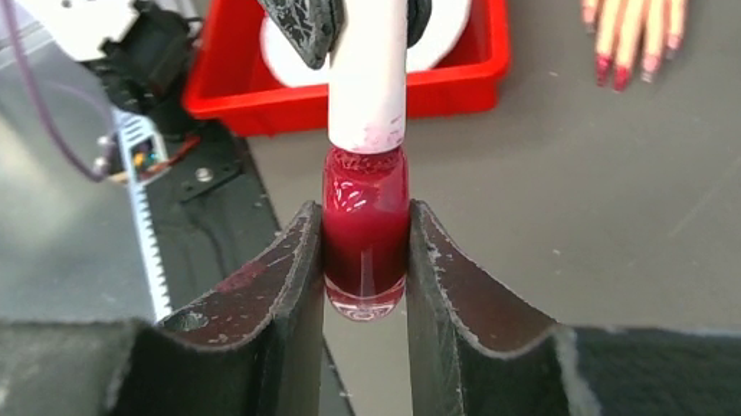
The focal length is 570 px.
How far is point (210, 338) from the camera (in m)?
0.071
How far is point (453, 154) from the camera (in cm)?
50.2
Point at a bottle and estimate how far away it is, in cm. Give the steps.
Position in the image: (366, 174)
Edge pixels: (328, 120), (405, 120)
Size in pixels = 405 - 328 = 77 px
Real size ~ 1.6 cm
Distance = focal length * real size / size in pixels = 570 * 1.6 / 77 = 11.8 cm
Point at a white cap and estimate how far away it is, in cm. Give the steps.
Position in the image: (366, 112)
Edge pixels: (338, 36), (406, 38)
Size in pixels = sqrt((406 - 338)**2 + (38 - 36)**2) = 68 px
Real size ~ 1.4 cm
Distance = focal length * real size / size in pixels = 570 * 1.4 / 68 = 11.7 cm
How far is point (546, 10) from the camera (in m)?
0.558
